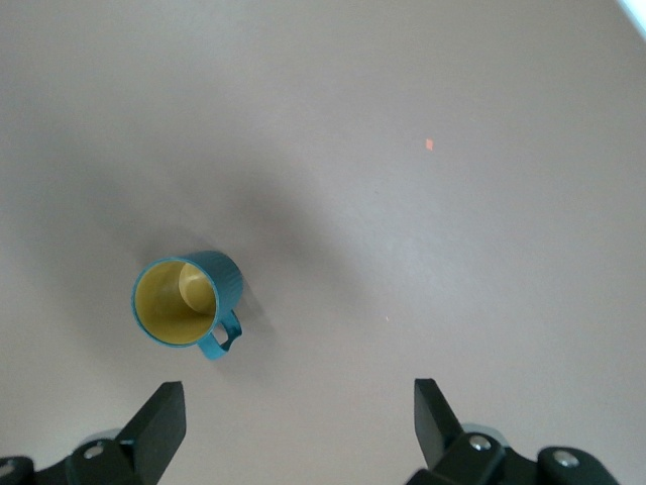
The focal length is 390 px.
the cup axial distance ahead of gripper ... 10.8 in
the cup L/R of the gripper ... left
